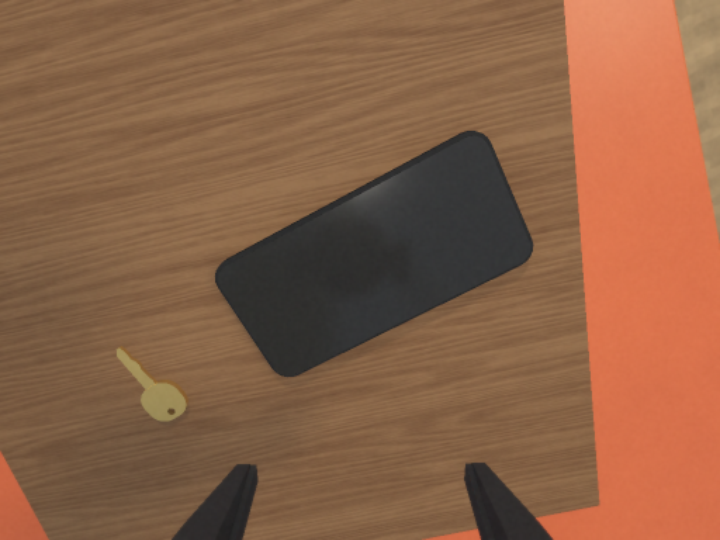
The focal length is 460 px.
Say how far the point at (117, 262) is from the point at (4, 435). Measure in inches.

roughly 4.8 in

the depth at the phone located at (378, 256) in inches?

roughly 8.5 in

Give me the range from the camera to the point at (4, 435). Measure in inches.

roughly 9.8 in

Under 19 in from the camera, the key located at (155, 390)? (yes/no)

yes

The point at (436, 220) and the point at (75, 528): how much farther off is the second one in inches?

roughly 2.3 in

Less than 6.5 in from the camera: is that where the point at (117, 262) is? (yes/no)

no

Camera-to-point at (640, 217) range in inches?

roughly 8.8 in

